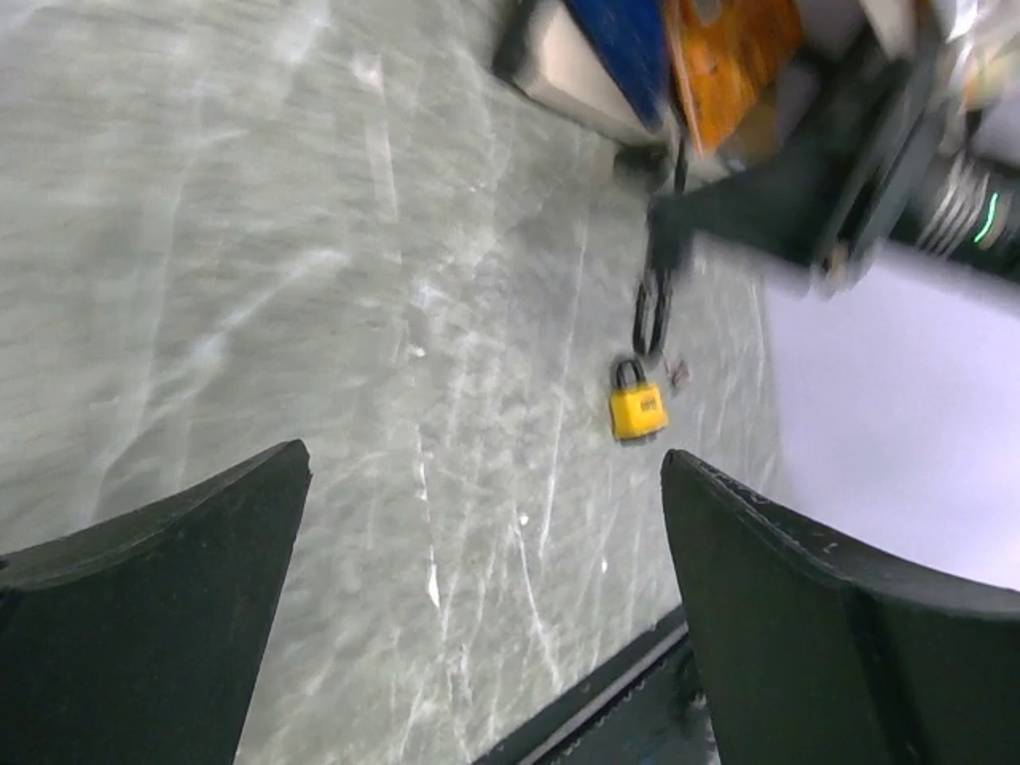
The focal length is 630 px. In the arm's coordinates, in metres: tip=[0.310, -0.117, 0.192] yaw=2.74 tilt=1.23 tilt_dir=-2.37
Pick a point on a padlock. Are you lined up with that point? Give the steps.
Padlock: at (639, 413)
Spot straight below the gripper: (186, 471)
Offset right in the picture ≈ 0.334 m
Offset up in the picture ≈ 0.057 m
Picture right, in the arm's axes = (cos(yaw), sin(yaw)) = (cos(2.74), sin(2.74)) = (-0.920, 0.391)
Picture up, in the arm's axes = (-sin(yaw), cos(yaw)) = (-0.391, -0.920)
Move = offset right × picture right + offset up × picture up = 0.334 × (-0.920, 0.391) + 0.057 × (-0.391, -0.920) = (-0.330, 0.078) m
Goal = tip + move = (0.310, -0.117) + (-0.330, 0.078) = (-0.020, -0.039) m
Distance to move = √((-0.330)² + 0.078²) = 0.339 m
Lined up (within 0.02 m)? 0.339 ≥ 0.02, so no
